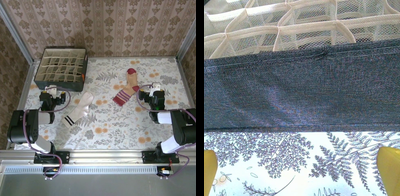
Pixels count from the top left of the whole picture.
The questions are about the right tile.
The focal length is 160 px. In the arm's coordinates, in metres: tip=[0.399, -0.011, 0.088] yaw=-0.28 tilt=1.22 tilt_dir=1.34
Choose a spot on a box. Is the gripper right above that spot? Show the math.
Box: pixel (291, 85)
Spot straight below the gripper: (306, 189)
Gap right in the image ≈ -0.001 m
Gap up in the image ≈ 0.054 m
Image right, in the arm's axes = (cos(yaw), sin(yaw)) = (cos(-0.28), sin(-0.28)) = (0.961, -0.276)
Image up, in the arm's axes = (-sin(yaw), cos(yaw)) = (0.276, 0.961)
Move = gap right × image right + gap up × image up = -0.001 × (0.961, -0.276) + 0.054 × (0.276, 0.961) = (0.014, 0.052) m
New position = tip + move = (0.399, -0.011) + (0.014, 0.052) = (0.413, 0.041) m
Distance to move = √(0.014² + 0.052²) = 0.054 m
Lined up (within 0.02 m)? 0.054 ≥ 0.02, so no
